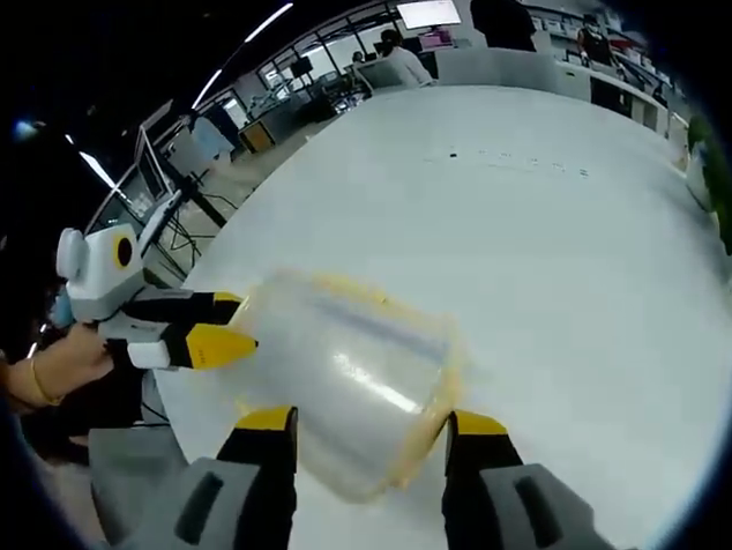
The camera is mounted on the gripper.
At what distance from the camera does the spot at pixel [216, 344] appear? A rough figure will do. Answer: Its depth is about 13 cm.
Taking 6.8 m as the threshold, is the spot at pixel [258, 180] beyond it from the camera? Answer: no
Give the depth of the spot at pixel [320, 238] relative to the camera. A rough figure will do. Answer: Close to 33 cm.
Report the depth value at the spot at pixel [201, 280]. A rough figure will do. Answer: Estimated at 43 cm.
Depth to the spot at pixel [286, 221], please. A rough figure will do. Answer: Close to 40 cm.
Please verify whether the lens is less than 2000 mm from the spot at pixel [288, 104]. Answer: no
